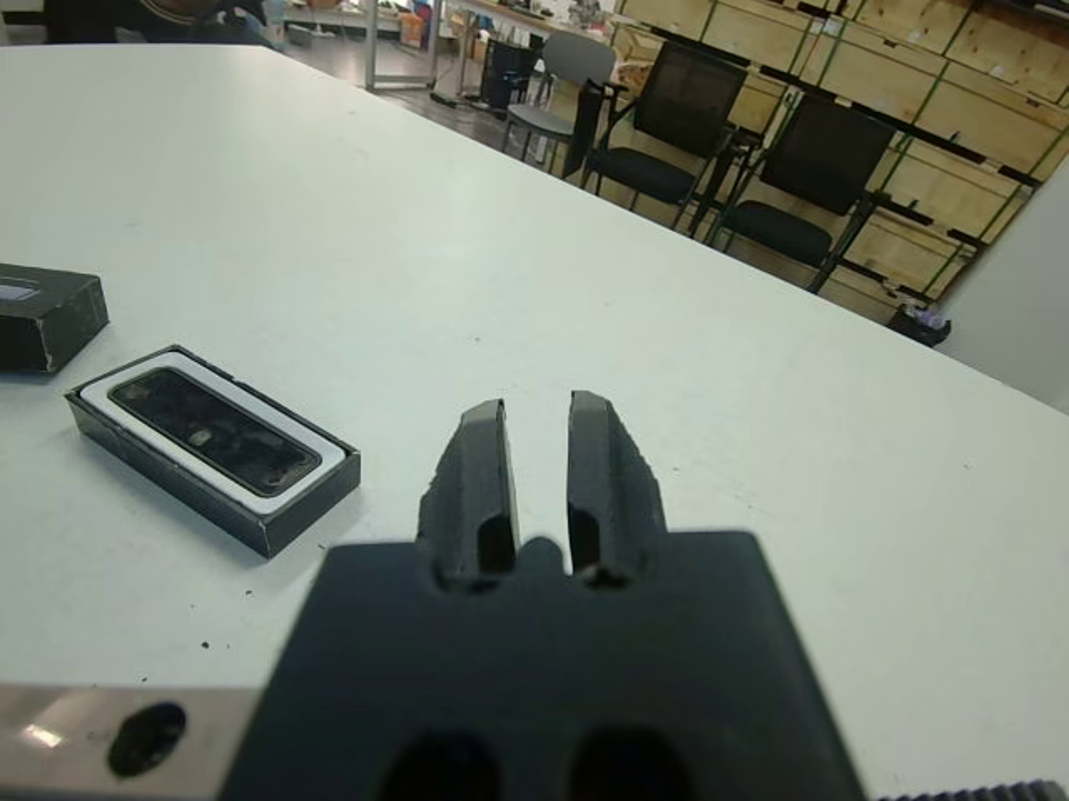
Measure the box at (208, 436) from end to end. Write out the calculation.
Real size ≈ 11.0 cm
Endpoints: (110, 371), (324, 513)
Size in the image = √((324 − 110)² + (513 − 371)²) = 257 px
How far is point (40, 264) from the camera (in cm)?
27.3
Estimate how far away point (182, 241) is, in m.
0.33
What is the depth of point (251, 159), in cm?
44.8
